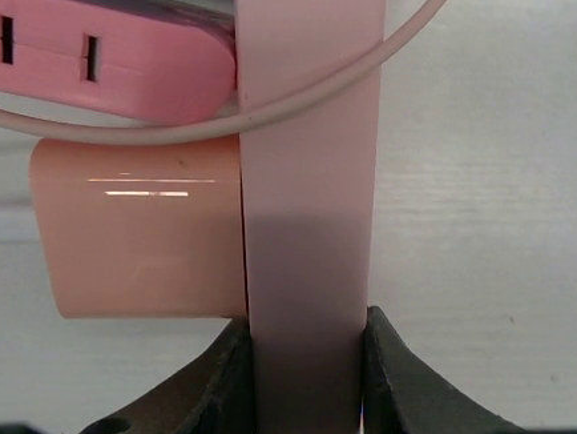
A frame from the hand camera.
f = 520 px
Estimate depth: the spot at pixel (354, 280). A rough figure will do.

The spot at pixel (354, 280) sits about 0.11 metres away.

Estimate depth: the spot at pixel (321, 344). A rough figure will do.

The spot at pixel (321, 344) sits about 0.12 metres away.

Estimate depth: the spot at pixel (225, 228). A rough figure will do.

The spot at pixel (225, 228) sits about 0.11 metres away.

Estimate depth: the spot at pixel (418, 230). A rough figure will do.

The spot at pixel (418, 230) sits about 0.16 metres away.

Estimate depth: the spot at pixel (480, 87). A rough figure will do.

The spot at pixel (480, 87) sits about 0.15 metres away.

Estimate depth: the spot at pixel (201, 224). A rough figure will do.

The spot at pixel (201, 224) sits about 0.11 metres away.

